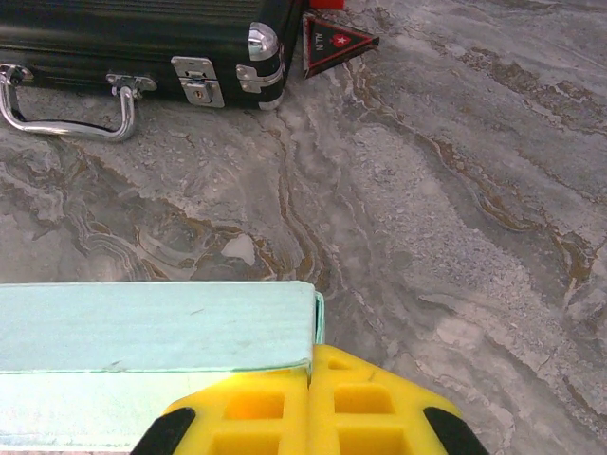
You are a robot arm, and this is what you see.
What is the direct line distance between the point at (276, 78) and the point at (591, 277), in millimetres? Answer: Straight line: 225 millimetres.
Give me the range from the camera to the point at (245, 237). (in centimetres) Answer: It's roughly 23.1 centimetres from the lens.
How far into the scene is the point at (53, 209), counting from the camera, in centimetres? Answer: I'd estimate 24.5 centimetres.
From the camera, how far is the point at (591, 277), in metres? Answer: The depth is 0.211 metres.
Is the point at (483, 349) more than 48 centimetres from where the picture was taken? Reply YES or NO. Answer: NO.
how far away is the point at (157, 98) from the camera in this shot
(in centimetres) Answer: It's 27.6 centimetres away.
